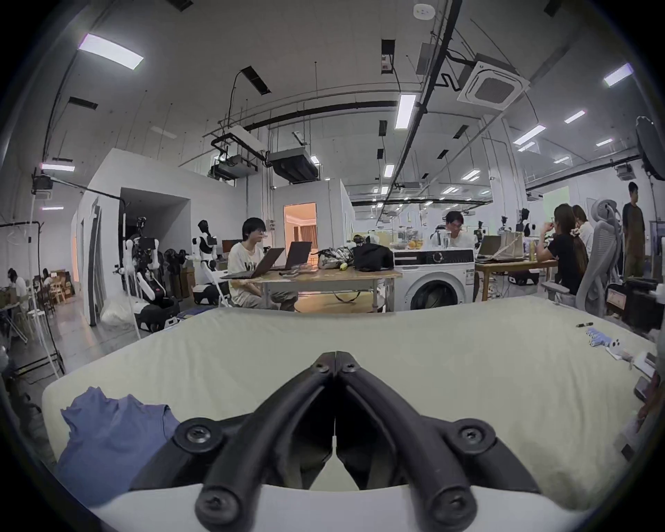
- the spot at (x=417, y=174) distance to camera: 787.9 cm
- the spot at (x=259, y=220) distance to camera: 174.2 cm
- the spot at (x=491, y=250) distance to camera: 130.7 cm
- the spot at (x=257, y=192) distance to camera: 565.5 cm
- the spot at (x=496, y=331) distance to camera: 52.5 cm
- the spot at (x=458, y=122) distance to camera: 474.1 cm
